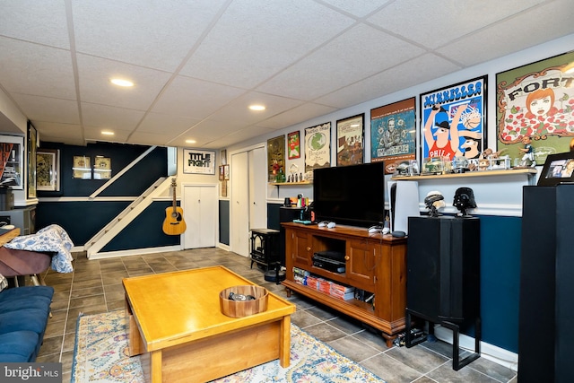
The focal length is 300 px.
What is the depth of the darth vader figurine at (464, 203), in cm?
236.9
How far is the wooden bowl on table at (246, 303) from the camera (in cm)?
198.7
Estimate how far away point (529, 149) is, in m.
2.107
